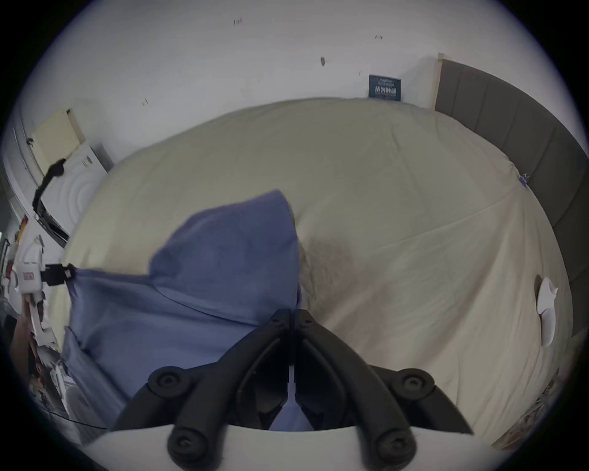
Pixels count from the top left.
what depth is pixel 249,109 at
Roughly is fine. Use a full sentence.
Pixel 249,109 lies at roughly 61 cm from the camera.
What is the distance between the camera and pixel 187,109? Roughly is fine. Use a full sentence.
From the lens, pixel 187,109 is about 65 cm away.
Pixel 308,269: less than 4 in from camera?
No
